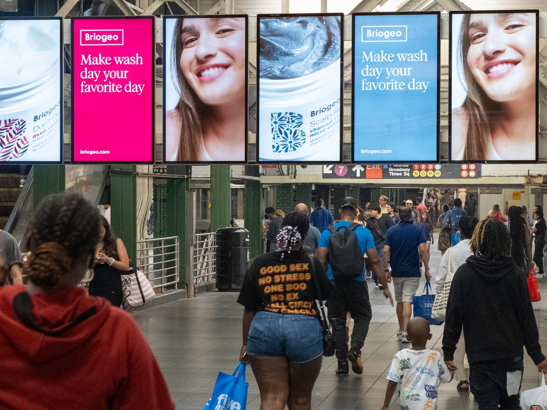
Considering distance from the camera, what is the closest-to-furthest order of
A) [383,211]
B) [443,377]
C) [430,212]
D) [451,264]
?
[443,377], [451,264], [383,211], [430,212]

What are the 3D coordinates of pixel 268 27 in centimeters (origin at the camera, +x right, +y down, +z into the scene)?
(-5, -198, 1310)

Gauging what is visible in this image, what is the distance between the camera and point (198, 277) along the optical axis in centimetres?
2513

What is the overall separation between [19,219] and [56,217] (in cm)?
1667

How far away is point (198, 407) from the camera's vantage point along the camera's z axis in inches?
413

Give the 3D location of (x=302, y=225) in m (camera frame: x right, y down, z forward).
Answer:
(0.19, 0.13, 7.63)

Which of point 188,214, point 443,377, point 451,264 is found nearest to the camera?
point 443,377

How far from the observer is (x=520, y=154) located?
1268 centimetres

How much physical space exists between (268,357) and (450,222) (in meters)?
11.4

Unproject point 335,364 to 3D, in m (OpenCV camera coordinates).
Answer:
(0.71, 1.85, 13.63)

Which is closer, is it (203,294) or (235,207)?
(203,294)

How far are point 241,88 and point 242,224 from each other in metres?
22.1

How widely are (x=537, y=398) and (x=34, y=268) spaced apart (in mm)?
4837

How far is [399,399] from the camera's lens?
730 centimetres

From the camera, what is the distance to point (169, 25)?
42.8 ft

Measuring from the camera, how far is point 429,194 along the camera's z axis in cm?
6544

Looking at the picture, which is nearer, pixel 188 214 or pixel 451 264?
pixel 451 264

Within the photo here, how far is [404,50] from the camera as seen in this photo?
42.4 ft

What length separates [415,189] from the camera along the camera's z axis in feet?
217

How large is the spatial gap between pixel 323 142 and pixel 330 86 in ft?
2.06

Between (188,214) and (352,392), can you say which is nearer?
(352,392)

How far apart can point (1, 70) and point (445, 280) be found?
5485mm

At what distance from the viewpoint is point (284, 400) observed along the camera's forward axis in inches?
300
